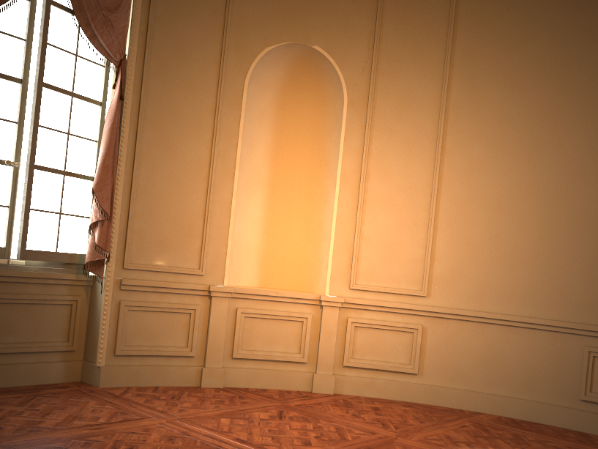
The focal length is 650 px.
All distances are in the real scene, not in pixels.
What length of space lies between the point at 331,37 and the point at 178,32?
139 centimetres

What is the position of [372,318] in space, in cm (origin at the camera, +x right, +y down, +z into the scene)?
(67, 87, 591)

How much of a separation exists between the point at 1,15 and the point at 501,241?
436cm

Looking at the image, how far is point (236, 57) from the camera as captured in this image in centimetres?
584

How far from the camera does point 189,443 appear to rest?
3.88 m

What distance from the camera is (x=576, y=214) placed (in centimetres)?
544

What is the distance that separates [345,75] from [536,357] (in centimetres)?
305

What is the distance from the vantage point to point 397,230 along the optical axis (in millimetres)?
5947

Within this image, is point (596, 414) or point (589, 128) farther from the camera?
point (589, 128)

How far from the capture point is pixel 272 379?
19.0 feet

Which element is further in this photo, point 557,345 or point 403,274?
point 403,274

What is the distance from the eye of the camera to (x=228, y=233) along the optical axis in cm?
578

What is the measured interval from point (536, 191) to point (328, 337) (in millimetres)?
2247

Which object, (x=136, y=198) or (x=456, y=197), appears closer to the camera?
(x=136, y=198)

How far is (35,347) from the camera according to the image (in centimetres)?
510

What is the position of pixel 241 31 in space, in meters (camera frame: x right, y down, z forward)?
(-0.50, -1.70, 5.86)

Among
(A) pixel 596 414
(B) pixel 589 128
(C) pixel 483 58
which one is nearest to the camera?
(A) pixel 596 414

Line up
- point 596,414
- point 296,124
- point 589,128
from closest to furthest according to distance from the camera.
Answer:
point 596,414 < point 589,128 < point 296,124

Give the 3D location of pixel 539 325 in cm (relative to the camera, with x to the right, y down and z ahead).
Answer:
(207, 87, 547)

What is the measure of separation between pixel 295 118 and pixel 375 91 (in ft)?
2.78

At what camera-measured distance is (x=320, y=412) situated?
505 cm

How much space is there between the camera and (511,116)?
5781 millimetres

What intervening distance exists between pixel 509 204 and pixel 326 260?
171 cm
